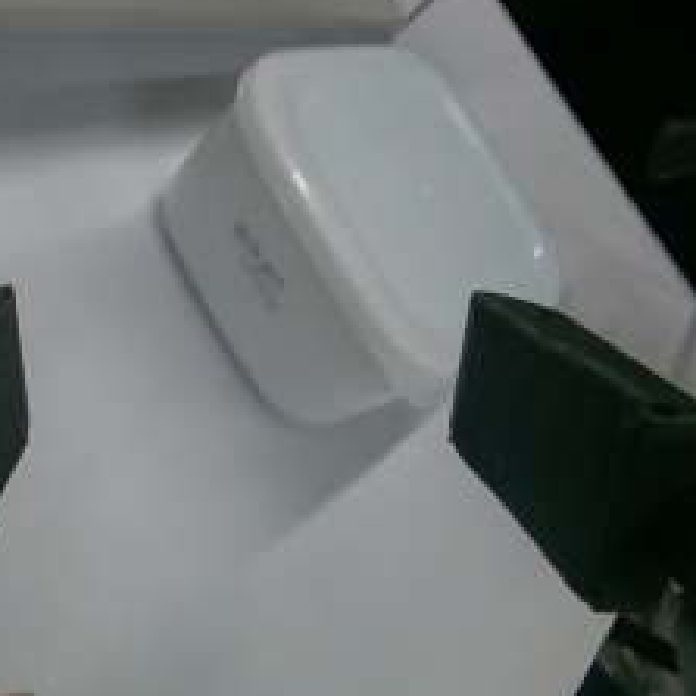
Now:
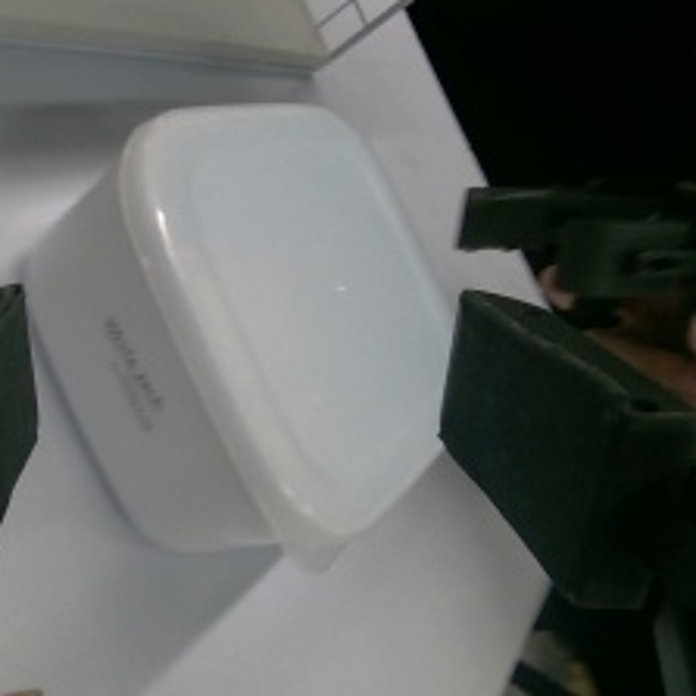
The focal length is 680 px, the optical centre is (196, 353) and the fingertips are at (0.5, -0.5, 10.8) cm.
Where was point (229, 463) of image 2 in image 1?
[347, 325]
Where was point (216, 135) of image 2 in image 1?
[311, 73]
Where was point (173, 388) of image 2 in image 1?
[294, 270]
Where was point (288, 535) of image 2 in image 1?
[409, 386]
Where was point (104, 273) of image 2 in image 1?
[231, 187]
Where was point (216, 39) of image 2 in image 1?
[301, 13]
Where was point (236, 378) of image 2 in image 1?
[345, 249]
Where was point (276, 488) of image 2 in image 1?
[392, 344]
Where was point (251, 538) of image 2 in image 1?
[376, 398]
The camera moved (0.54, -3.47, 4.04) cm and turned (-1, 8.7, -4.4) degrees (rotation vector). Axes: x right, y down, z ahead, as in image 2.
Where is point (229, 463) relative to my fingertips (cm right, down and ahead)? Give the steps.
Match in image 1: (347, 325)
Lens distortion: small
Corrected for the turn = (347, 325) rotated by (1, -8.7, 4.4) degrees = (244, 321)
Disparity in y = 321 - 463 = -142 px
Pixels from centre = 321 - 353 = -32 px
Depth = (focal length · move down - pixels from centre · move ahead) / disparity = (680 · (-3.47) - (-32) · 4.04) / (-142) = (-2359.6 - (-129.28)) / (-142) = -2230.32 / (-142) = 15.7 cm
Right of the camera = (x - centre x) · depth / focal length = (229 - 196) · 15.7 / 680 = 0.8 cm
Down from the camera = (y - centre y) · depth / focal length = (463 - 353) · 15.7 / 680 = 2.5 cm
From the fingertips = (right, down, depth) - fingertips = (0.8, 2.5, 15.7) - (0.5, -0.5, 10.8) = (0.3, 3.0, 4.9) cm
Between the fingers? no
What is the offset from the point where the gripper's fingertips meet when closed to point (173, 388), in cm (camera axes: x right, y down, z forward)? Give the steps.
Match in image 1: (294, 270)
Lens distortion: small
Corrected for the turn = (294, 270) rotated by (1, -8.7, 4.4) degrees = (197, 263)
Disparity in y = 263 - 388 = -125 px
Pixels from centre = 263 - 353 = -90 px
Depth = (focal length · move down - pixels from centre · move ahead) / disparity = (680 · (-3.47) - (-90) · 4.04) / (-125) = (-2359.6 - (-363.6)) / (-125) = -1996 / (-125) = 16.0 cm
Right of the camera = (x - centre x) · depth / focal length = (173 - 196) · 16.0 / 680 = -0.5 cm
Down from the camera = (y - centre y) · depth / focal length = (388 - 353) · 16.0 / 680 = 0.8 cm
From the fingertips = (right, down, depth) - fingertips = (-0.5, 0.8, 16.0) - (0.5, -0.5, 10.8) = (-1.0, 1.3, 5.2) cm
Between the fingers? no
